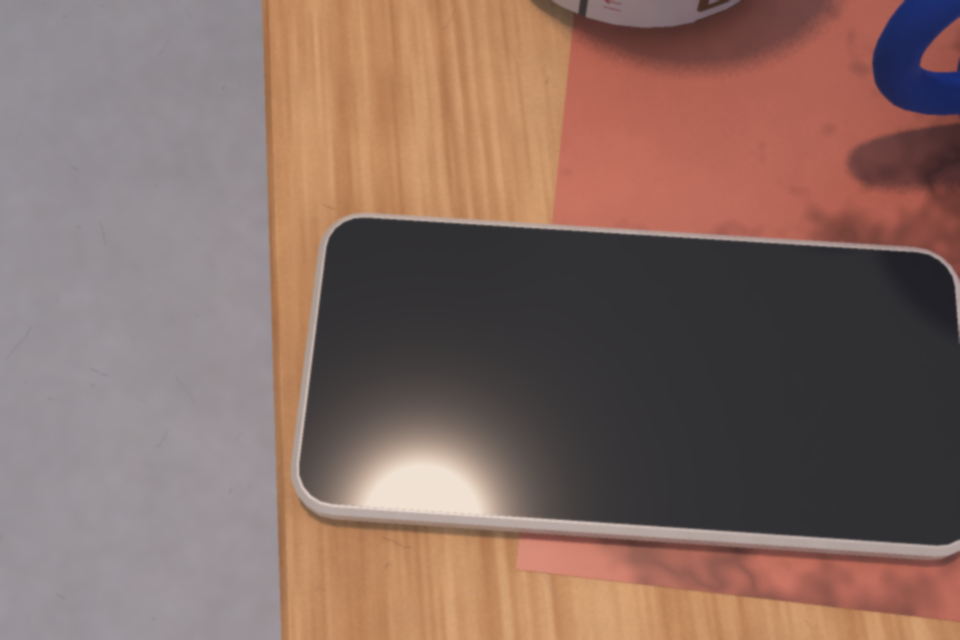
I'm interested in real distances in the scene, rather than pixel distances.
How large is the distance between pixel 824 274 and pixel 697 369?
0.127 feet

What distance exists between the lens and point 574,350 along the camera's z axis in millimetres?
265

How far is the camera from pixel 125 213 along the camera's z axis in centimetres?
106.7

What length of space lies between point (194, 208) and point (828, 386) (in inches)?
34.73

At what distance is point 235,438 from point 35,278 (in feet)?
0.783

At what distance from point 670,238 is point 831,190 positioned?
4.6 centimetres

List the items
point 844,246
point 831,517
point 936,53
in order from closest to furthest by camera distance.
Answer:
point 831,517 → point 844,246 → point 936,53

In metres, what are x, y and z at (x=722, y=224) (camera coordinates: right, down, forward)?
(0.059, -0.023, 0.285)

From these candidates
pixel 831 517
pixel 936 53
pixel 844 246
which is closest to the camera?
pixel 831 517

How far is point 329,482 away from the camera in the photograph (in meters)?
0.255

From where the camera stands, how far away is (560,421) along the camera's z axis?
26.0 cm

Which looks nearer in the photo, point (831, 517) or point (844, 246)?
point (831, 517)

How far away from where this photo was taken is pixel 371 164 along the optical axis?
11.48 inches

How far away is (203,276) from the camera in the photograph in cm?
104.6

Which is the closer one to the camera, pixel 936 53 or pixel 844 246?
pixel 844 246

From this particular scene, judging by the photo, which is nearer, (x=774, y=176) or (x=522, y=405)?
(x=522, y=405)

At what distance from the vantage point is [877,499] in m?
0.254

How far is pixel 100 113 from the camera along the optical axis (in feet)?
3.621

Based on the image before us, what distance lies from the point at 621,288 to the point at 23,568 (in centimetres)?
82.2

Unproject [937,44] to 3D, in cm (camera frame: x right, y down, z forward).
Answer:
(11.8, -7.1, 30.4)

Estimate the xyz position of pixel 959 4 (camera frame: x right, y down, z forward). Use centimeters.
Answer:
(9.4, -6.2, 23.0)

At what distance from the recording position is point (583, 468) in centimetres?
25.6

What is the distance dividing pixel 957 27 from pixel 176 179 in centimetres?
87.4
